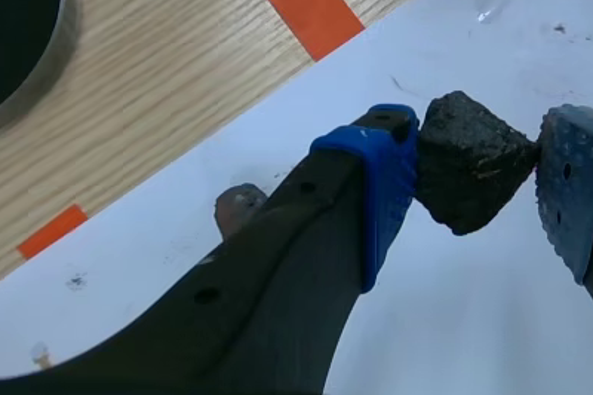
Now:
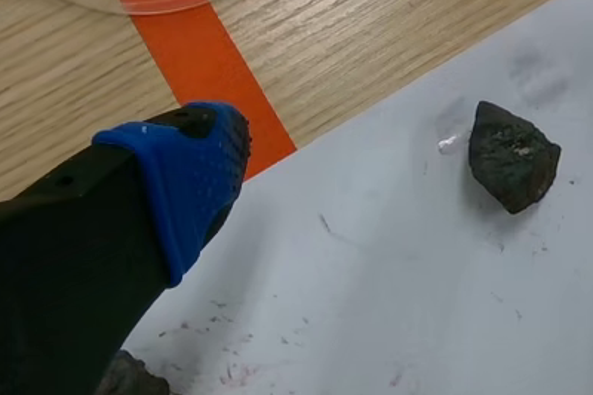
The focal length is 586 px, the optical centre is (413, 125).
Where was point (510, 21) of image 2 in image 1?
out of view
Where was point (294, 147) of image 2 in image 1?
[363, 27]
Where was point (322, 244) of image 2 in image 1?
[394, 99]
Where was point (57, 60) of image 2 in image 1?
out of view
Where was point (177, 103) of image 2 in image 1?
[266, 0]
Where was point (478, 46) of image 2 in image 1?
out of view
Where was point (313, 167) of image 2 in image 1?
[380, 41]
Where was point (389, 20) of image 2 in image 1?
out of view
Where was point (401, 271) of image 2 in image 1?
hidden
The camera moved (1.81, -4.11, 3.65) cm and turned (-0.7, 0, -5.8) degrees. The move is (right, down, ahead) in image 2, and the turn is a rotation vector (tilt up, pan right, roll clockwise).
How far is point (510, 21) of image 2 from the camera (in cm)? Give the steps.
Same point in image 1: out of view, so can't triangulate
Estimated depth ~ 16.7 cm
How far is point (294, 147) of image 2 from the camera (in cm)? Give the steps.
Same point in image 1: (363, 27)
Lens distortion: small
Without the rotation = (363, 27) rotated by (0.7, 0, 5.8) degrees = (373, 15)
Parallax in y = 15 - 147 = -132 px
Pixels from centre = 15 - 125 = -110 px
Depth = (focal length * move down - pixels from centre * move ahead) / parallax = (586 * (-4.11) - (-110) * 3.65) / (-132) = (-2408.46 - (-401.5)) / (-132) = -2006.96 / (-132) = 15.2 cm
